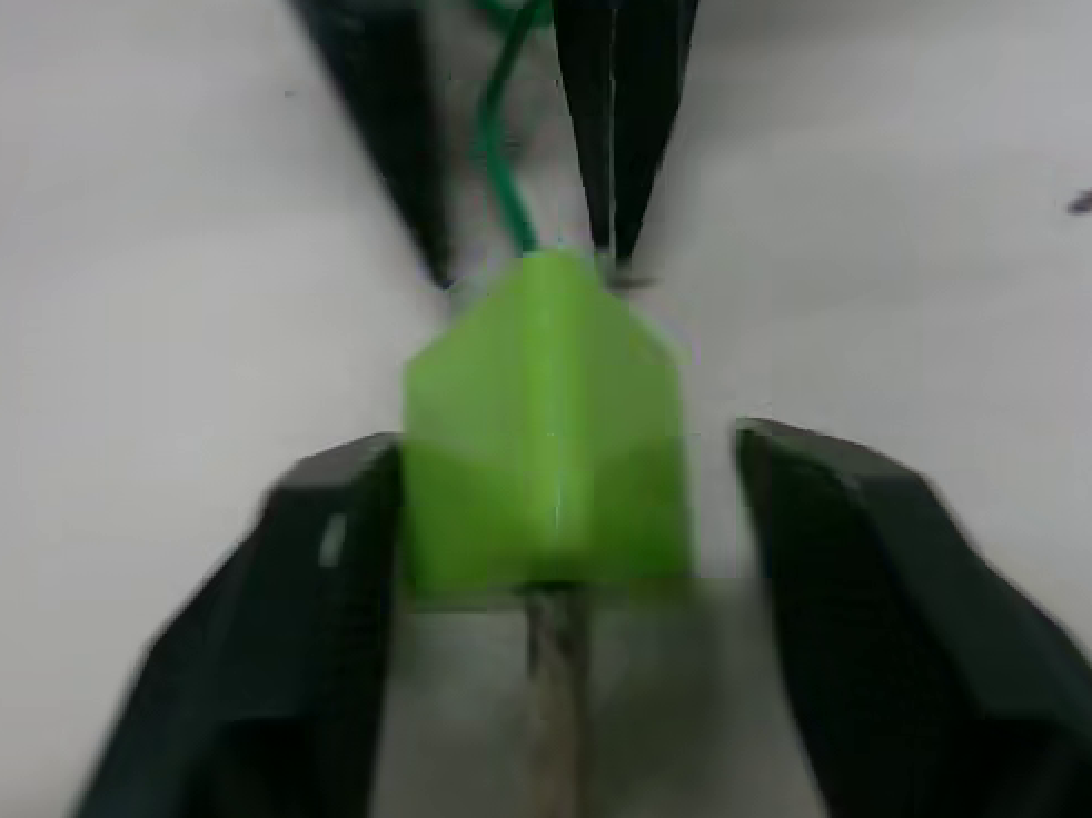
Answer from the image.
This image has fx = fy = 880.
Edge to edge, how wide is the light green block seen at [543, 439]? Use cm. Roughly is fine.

3 centimetres

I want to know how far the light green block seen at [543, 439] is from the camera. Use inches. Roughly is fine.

3 inches

